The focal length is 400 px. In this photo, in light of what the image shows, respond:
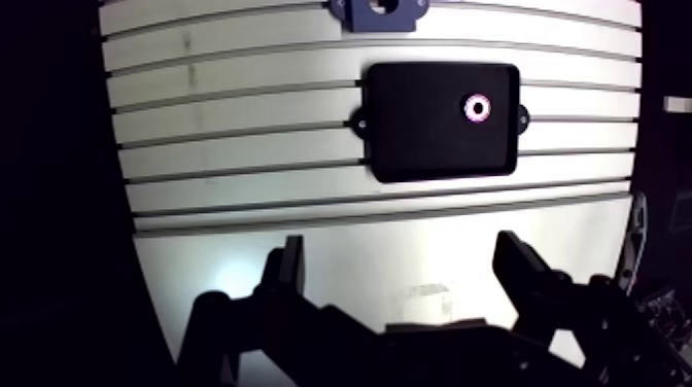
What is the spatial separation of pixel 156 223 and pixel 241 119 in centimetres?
19.5

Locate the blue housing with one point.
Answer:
[378,10]

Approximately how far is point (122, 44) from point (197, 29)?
0.350ft

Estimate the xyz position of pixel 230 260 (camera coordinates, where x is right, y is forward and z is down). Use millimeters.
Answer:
(-139, 528, 87)

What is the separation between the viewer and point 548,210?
52.9 cm

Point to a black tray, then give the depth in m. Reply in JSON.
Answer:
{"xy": [412, 144], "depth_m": 0.489}

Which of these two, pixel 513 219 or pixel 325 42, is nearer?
pixel 325 42

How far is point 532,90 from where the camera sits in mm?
477

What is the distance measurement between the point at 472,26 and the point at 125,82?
0.453 m

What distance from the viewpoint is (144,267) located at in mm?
526

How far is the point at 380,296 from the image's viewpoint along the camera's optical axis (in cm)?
56.4

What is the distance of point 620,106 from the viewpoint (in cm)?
48.5

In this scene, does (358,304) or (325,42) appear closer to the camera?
(325,42)

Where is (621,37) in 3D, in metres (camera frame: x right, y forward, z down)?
(0.445, 0.448, -0.245)

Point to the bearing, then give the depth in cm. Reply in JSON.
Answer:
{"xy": [478, 107], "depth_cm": 47.4}

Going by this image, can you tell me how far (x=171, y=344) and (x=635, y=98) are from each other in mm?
855

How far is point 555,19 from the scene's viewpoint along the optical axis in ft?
1.447

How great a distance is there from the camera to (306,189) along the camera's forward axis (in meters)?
0.513

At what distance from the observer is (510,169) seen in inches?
19.65
